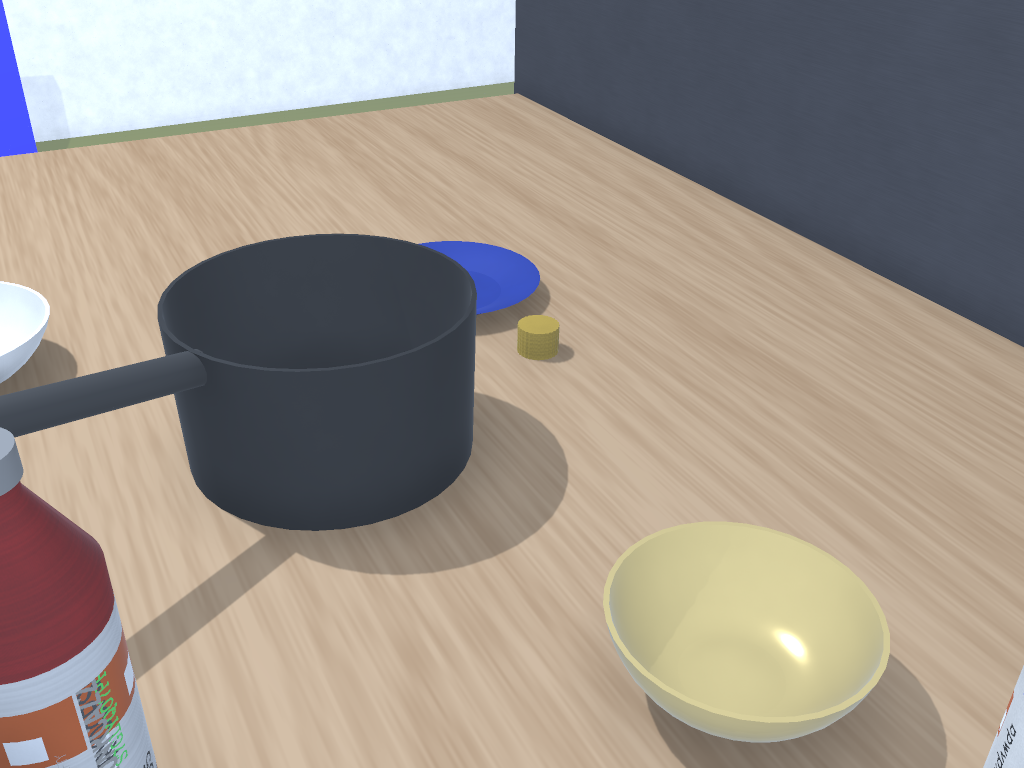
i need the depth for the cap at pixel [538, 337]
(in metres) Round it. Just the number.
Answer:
0.79
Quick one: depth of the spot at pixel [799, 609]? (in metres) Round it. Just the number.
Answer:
0.53
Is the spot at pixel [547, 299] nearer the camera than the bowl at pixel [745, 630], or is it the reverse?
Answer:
bowl at pixel [745, 630]
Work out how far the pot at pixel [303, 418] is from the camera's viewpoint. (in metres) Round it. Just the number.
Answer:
0.57
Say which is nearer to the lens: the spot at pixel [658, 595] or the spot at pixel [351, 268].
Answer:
spot at pixel [658, 595]
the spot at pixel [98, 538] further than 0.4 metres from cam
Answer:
Yes.
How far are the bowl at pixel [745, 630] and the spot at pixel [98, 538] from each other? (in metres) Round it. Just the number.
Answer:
0.38
